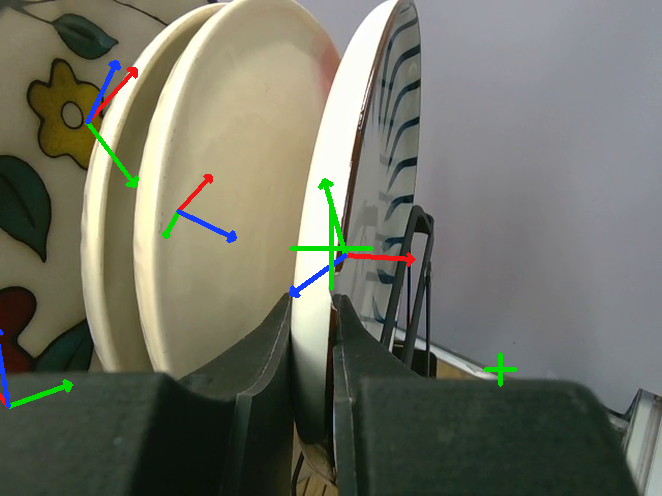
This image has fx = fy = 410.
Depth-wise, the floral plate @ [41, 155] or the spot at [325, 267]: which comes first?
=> The spot at [325, 267].
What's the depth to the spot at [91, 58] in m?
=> 0.144 meters.
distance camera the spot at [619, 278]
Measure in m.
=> 0.355 meters.
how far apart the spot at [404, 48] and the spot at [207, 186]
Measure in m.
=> 0.119 meters.
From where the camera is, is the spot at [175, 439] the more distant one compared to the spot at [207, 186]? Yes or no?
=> No.
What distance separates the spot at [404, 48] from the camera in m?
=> 0.180 meters.
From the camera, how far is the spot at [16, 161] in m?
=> 0.119 meters.
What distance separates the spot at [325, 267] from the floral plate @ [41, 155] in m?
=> 0.101 meters.
